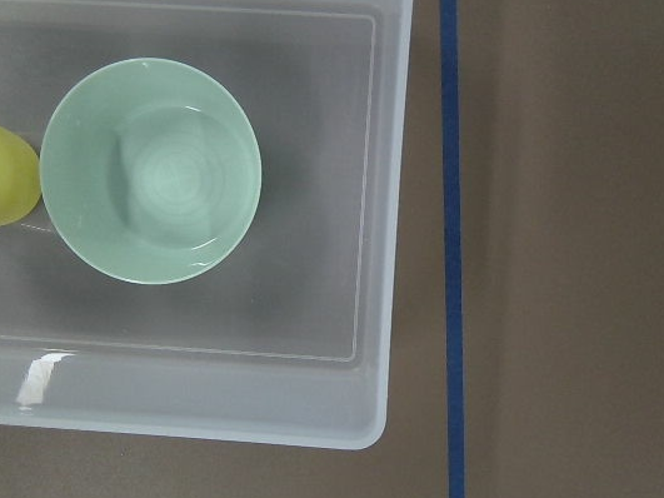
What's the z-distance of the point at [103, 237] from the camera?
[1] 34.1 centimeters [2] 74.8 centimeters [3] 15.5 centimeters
1

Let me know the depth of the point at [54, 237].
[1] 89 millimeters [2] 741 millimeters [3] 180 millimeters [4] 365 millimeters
4

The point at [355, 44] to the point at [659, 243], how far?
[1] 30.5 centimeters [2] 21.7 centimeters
2

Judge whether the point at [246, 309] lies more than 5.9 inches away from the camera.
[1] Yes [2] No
1

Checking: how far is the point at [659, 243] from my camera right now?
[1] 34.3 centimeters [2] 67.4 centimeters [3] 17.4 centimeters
1

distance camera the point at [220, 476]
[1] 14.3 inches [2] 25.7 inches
1

